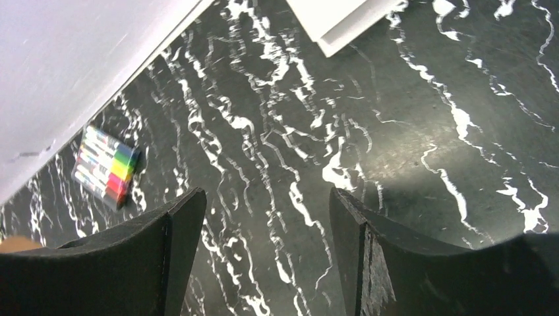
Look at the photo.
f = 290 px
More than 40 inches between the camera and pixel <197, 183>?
No
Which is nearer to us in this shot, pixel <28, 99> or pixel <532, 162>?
Pixel <532, 162>
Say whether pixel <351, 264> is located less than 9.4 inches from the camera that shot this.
Yes
